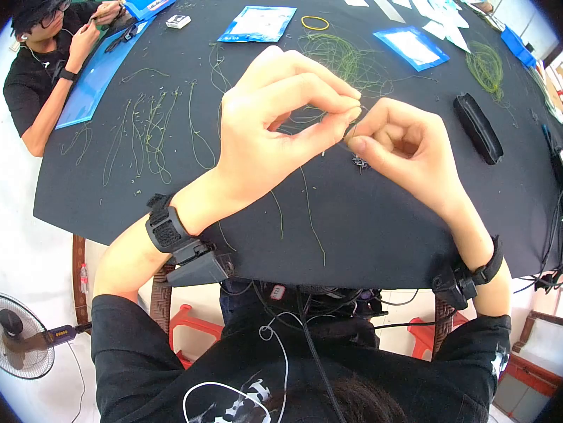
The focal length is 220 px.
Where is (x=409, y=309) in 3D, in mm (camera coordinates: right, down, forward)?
(677, 514, 899)

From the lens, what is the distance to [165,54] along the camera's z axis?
269mm

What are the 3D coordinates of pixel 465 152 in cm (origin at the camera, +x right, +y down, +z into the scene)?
(26.7, -8.6, 21.6)

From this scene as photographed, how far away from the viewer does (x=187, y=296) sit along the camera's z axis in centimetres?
110.4

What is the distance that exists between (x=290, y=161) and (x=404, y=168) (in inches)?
3.26

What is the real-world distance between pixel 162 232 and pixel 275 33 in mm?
316

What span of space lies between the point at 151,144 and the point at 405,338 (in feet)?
4.135

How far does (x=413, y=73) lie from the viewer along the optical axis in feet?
0.739

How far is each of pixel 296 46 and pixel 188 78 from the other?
0.546 ft

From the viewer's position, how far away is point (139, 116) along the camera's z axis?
0.253 m

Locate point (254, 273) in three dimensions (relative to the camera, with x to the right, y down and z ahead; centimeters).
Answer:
(-2.8, 6.4, 21.6)

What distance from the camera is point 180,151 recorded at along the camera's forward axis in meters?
0.240

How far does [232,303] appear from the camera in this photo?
0.451 meters

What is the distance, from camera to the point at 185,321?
83.0cm

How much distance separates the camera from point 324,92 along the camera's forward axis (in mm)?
104

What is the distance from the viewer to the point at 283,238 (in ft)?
0.714

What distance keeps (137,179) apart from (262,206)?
17.9cm

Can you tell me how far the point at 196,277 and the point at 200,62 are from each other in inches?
11.98
